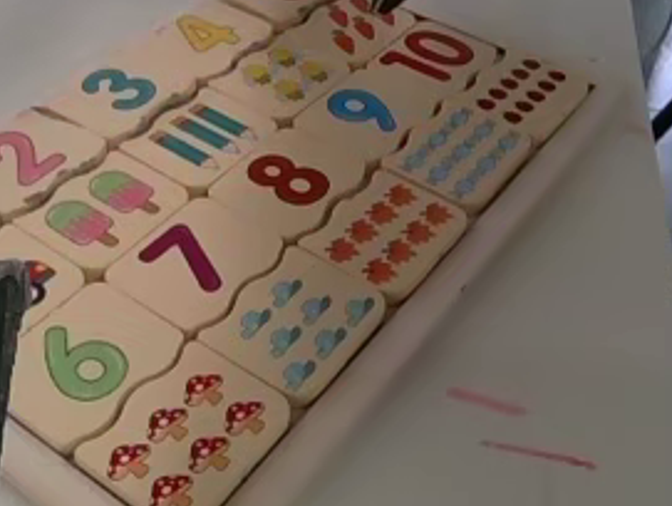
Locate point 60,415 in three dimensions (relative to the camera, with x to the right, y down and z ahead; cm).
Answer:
(-5.5, 3.2, 19.5)

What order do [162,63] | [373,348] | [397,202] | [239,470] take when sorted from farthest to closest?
1. [162,63]
2. [397,202]
3. [373,348]
4. [239,470]

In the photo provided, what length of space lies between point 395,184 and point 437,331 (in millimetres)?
45

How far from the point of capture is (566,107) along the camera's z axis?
11.14 inches

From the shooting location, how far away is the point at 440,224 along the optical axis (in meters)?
0.244

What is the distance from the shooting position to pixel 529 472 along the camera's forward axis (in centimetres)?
20.3

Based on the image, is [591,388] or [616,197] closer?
[591,388]

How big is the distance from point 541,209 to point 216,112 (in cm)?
9.0

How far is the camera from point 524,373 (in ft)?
0.725

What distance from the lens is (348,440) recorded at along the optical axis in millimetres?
203

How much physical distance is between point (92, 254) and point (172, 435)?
53 millimetres

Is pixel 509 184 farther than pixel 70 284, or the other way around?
pixel 509 184

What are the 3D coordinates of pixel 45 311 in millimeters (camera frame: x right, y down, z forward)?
(-64, 13, 213)

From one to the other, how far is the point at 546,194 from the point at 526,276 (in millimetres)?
30

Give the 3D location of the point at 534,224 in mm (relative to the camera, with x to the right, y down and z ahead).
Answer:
(50, -8, 254)

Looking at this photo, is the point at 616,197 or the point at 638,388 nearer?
the point at 638,388

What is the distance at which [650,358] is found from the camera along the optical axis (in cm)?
22.7

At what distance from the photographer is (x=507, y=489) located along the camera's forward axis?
200 mm

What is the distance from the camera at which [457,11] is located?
0.327 metres

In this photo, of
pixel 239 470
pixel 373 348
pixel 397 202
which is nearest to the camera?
pixel 239 470

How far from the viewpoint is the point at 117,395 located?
0.199 metres

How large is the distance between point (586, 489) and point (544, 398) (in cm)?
2.2

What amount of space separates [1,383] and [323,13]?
23.4cm
